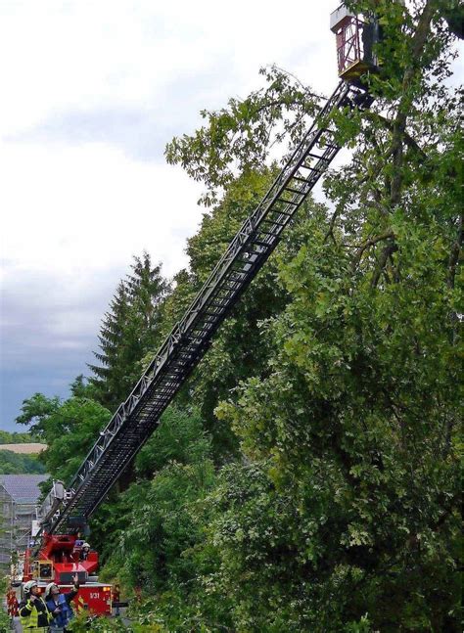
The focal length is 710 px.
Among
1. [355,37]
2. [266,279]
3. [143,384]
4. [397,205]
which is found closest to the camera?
[397,205]

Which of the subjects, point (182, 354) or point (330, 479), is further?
point (182, 354)

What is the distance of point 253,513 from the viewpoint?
8.33m

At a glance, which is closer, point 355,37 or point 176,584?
point 355,37

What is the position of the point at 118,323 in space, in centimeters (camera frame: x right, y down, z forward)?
(-632, 38, 3984)

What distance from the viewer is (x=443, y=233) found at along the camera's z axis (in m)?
7.31

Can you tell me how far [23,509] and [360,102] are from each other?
4271cm

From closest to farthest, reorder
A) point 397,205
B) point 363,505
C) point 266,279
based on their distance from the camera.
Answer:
point 363,505, point 397,205, point 266,279

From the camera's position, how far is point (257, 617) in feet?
24.8

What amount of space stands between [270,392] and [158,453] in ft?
53.0

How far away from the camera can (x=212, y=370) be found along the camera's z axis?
899 inches

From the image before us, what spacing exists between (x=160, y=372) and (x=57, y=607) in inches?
196

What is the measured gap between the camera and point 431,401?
684cm

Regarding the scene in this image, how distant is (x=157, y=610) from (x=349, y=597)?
2306 mm

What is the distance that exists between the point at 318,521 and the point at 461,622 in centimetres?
158

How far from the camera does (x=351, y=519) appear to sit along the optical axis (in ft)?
23.7

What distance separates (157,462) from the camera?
2269 centimetres

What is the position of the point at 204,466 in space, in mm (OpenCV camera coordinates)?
(-765, 4104, 19547)

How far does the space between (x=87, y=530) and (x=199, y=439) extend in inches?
160

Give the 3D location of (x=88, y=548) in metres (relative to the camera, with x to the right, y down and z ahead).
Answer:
(-3.86, 6.24, 19.19)

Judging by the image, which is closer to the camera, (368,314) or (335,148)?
(368,314)

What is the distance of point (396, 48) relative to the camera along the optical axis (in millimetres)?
7535

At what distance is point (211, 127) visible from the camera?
11.3m
